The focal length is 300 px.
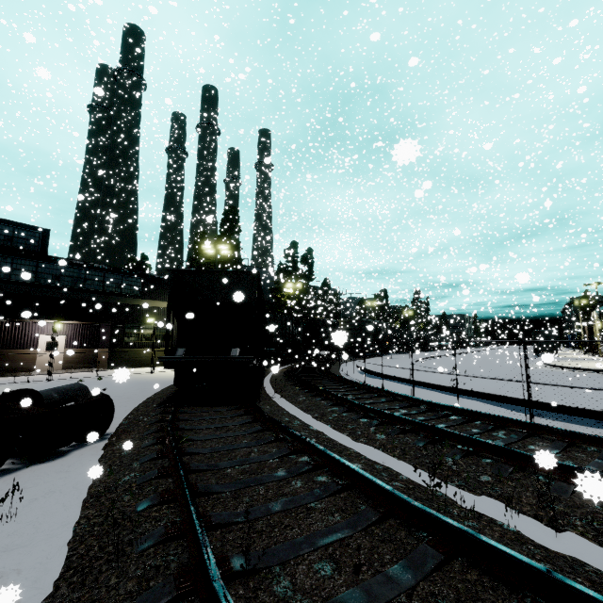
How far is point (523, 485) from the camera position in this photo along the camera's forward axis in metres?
4.15

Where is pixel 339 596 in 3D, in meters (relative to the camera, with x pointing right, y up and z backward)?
(0.29, -2.26, -2.30)

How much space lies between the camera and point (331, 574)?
8.37ft

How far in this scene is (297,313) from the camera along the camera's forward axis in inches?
1615

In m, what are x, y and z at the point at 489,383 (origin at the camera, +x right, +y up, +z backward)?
(8.67, -3.80, -13.91)

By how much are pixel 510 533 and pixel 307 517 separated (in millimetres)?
2158

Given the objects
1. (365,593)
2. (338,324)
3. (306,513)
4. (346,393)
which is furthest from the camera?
(338,324)

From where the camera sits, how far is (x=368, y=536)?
9.98 feet

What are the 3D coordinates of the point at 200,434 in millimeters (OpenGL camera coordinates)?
(-2144, -2822, -6383)

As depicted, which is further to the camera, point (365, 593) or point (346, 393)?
point (346, 393)

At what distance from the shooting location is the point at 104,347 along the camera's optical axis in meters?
23.0

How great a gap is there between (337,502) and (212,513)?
147 cm

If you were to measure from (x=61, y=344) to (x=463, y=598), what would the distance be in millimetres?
27097

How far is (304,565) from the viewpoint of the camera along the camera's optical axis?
8.68 feet

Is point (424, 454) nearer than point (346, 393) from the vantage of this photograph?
Yes

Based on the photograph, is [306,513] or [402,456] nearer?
[306,513]

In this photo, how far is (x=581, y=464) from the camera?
4.87 meters

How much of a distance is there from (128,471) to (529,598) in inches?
196

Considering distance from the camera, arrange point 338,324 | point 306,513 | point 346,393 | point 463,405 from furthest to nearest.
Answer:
point 338,324 > point 346,393 > point 463,405 > point 306,513

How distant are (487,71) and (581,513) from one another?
422 inches

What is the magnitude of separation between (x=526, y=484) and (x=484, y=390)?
892 centimetres

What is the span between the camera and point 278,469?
4.64 m

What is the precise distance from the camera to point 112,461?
5.14 meters
